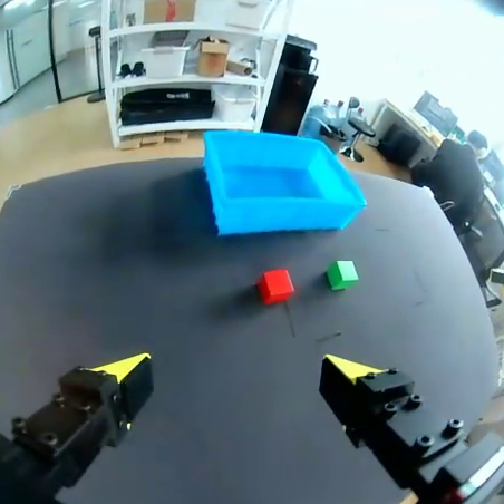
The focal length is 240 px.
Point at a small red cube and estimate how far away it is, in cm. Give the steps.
Location: (275, 287)
Edge pixels: (260, 291), (290, 281)
Apparent size = √((290 - 260)² + (291 - 281)²) = 32 px
Physical size ≈ 3.6 cm
Distance from the camera = focal length × physical size / apparent size = 240 × 3.6 / 32 = 27.0 cm
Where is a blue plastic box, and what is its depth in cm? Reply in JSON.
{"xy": [271, 181], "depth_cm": 38.6}
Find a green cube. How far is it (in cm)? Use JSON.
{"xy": [342, 275], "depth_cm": 28.6}
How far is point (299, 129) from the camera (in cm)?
180.9
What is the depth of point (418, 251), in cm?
39.5
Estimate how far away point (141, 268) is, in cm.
27.8
